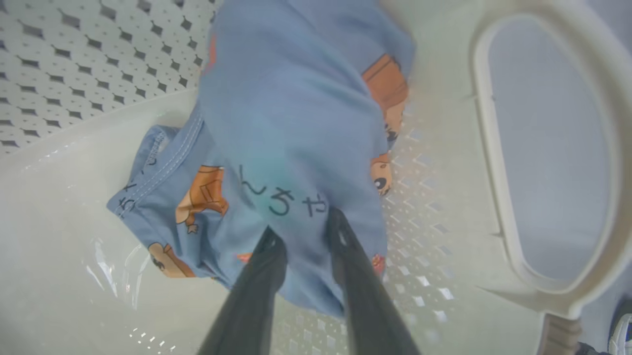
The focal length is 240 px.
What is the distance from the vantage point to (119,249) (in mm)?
177

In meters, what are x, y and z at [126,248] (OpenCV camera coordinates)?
(-0.147, 0.058, 0.179)

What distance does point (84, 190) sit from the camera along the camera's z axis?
0.540 ft

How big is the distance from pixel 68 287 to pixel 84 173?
8.5 centimetres

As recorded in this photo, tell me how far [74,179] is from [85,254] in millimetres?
56

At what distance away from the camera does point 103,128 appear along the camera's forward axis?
0.160 m

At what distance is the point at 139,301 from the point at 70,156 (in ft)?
0.392

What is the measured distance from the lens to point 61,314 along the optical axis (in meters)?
0.161

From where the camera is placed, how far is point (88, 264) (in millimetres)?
168

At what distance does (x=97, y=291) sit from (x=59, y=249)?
40 millimetres

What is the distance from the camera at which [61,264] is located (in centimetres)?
16.2

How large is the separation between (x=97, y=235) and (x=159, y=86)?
120 mm

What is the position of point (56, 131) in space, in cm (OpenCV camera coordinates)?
(-16.5, -2.7, 14.2)

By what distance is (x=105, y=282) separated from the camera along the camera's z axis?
6.78 inches

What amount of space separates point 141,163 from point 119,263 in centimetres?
8.0

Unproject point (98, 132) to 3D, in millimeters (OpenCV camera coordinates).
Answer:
(-152, -29, 159)

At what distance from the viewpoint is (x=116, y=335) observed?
172mm

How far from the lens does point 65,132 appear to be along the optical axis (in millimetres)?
146
